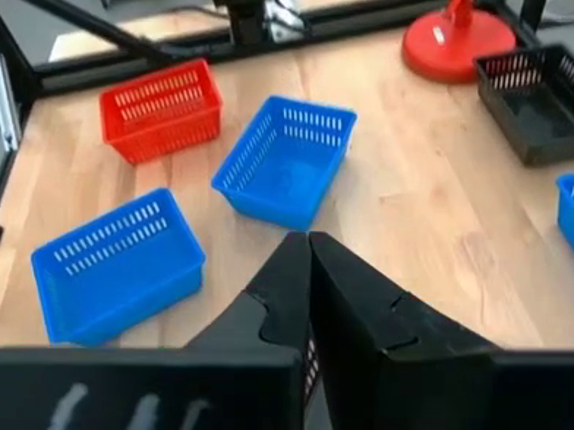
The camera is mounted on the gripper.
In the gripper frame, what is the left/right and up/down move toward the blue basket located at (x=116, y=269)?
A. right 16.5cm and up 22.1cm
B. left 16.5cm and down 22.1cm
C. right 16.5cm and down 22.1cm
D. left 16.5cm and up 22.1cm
B
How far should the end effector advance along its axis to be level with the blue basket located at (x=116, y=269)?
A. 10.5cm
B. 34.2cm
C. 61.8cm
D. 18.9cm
B
